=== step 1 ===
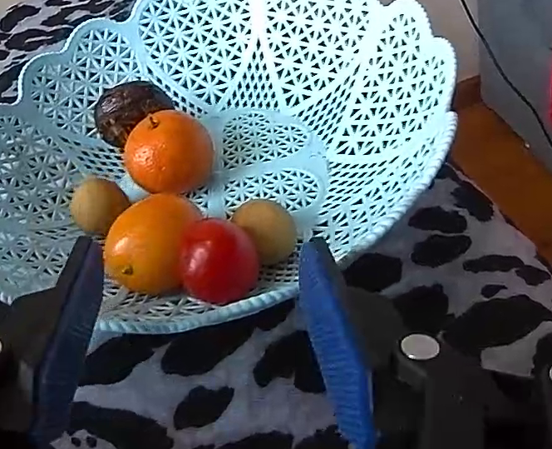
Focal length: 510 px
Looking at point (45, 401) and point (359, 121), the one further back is point (359, 121).
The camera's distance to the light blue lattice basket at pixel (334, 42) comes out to 25 centimetres.
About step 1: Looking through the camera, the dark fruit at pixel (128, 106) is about 23 centimetres away.
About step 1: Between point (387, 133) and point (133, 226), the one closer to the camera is point (133, 226).
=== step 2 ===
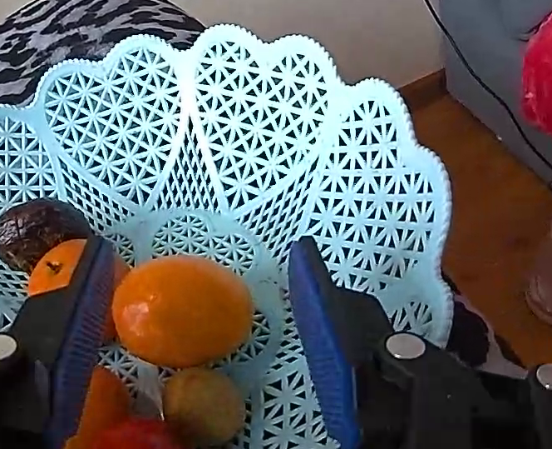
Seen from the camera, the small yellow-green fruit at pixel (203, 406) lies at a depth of 14 centimetres.
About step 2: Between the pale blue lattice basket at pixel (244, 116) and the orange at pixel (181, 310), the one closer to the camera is the orange.
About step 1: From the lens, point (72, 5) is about 44 centimetres away.
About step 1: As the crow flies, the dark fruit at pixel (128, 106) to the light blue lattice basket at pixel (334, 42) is 11 centimetres.
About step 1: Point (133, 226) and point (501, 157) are 118 centimetres apart.
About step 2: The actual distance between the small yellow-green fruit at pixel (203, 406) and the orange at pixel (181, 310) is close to 3 centimetres.
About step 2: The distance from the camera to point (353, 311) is 10 centimetres.
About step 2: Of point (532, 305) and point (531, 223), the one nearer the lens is point (532, 305).
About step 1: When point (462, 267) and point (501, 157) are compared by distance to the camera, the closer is point (462, 267).
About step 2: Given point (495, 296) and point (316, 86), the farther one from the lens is point (495, 296).
